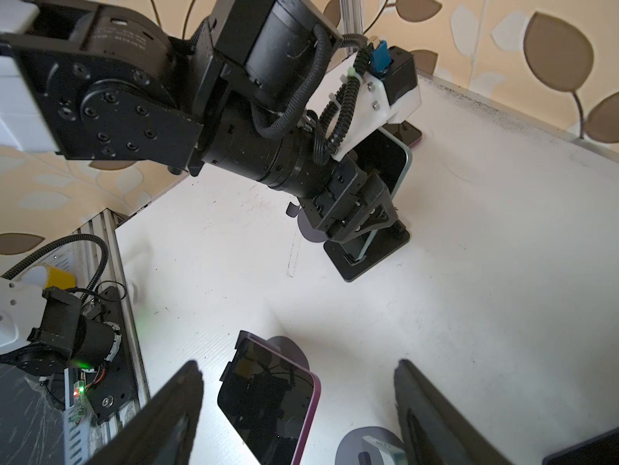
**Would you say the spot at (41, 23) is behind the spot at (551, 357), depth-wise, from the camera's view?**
no

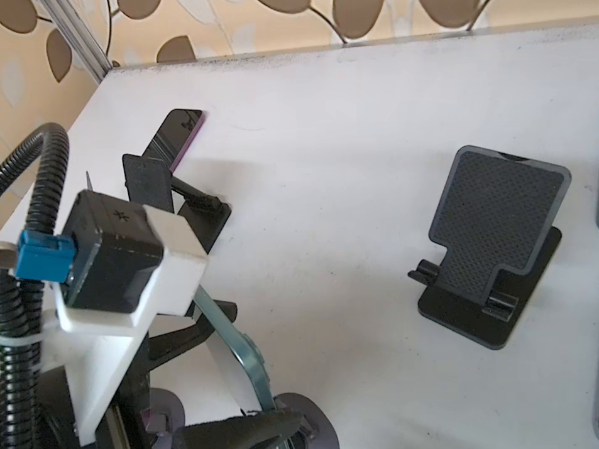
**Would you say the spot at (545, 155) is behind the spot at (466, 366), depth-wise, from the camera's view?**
yes

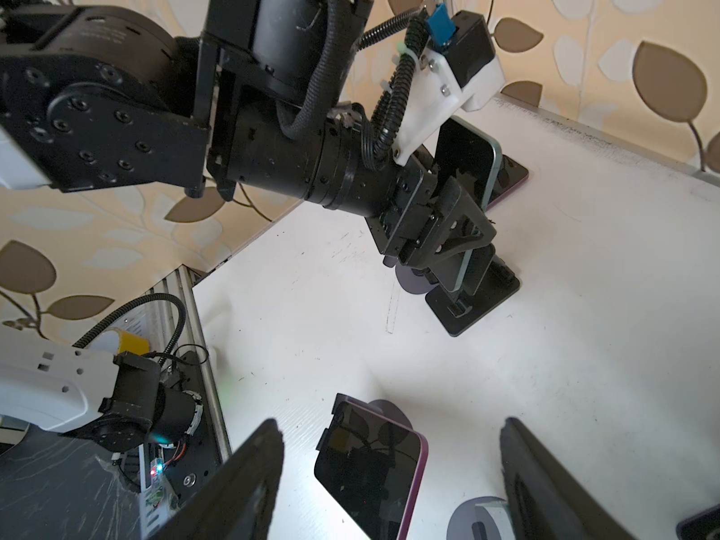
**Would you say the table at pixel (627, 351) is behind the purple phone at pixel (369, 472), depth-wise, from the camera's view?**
yes

